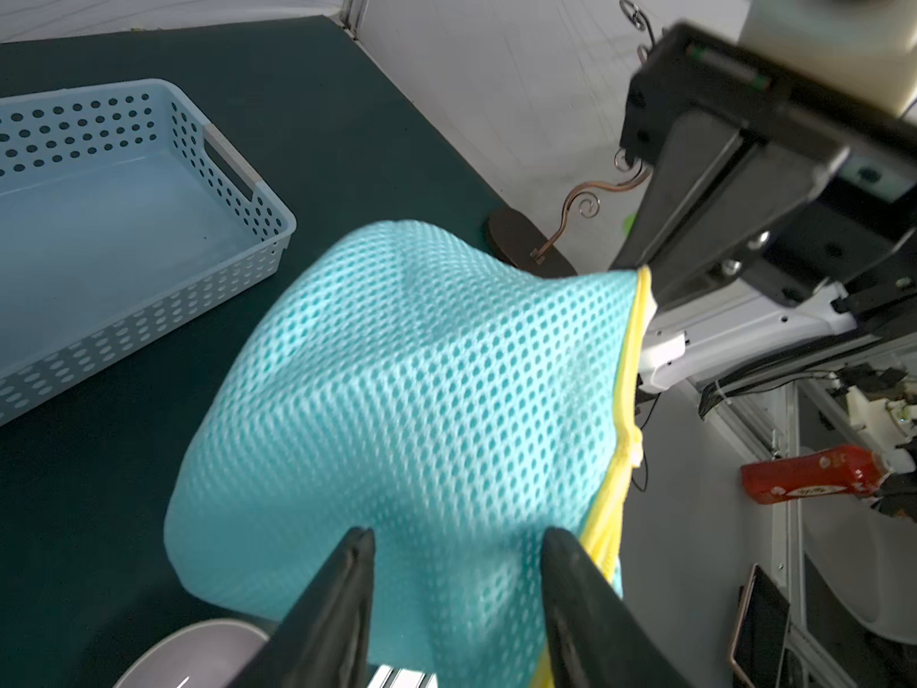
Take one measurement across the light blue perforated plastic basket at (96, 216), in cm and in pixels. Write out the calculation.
Real span ≈ 24.1 cm
Opposite edges: (73, 89), (111, 363)
Span in pixels = √((111 - 73)² + (363 - 89)²) = 277 px
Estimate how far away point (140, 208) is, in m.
0.413
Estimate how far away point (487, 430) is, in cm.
9.6
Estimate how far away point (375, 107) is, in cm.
68.1
